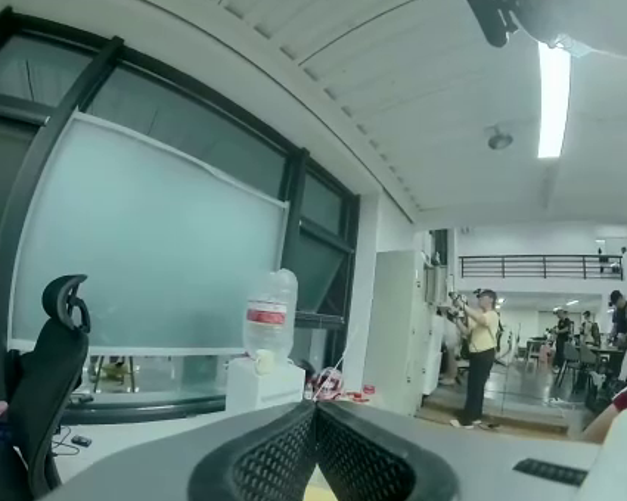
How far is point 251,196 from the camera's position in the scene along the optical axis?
5.446 feet

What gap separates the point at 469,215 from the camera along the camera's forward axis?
109.77 inches

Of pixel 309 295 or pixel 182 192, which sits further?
pixel 309 295

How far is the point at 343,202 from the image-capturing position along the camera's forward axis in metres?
2.679

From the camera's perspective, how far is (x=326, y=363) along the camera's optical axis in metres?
2.179

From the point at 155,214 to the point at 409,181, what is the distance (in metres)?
2.669

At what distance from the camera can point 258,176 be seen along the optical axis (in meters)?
1.820

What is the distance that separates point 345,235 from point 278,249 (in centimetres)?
102.6

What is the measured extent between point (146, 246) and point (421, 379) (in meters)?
2.724

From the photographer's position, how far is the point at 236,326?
4.729 feet

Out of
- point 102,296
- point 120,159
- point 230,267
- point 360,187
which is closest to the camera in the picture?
point 102,296

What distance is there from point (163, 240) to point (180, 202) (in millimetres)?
262

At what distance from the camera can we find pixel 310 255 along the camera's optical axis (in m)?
2.115

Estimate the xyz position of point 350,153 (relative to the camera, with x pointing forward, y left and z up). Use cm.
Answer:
(211.0, -34.8, 92.9)

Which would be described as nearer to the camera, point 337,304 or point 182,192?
point 182,192

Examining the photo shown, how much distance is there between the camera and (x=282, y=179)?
6.587ft

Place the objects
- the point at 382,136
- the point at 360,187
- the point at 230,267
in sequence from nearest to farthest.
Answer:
the point at 230,267, the point at 382,136, the point at 360,187

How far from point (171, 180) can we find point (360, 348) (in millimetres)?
2092

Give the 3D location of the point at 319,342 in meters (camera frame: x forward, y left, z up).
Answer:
(2.310, -0.069, -1.012)

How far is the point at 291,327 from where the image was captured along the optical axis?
1049 mm

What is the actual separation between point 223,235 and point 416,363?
2.091 meters

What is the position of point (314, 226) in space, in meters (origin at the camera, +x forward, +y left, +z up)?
(1.989, -0.013, 0.216)

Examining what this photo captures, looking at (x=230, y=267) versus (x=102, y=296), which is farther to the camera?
(x=230, y=267)
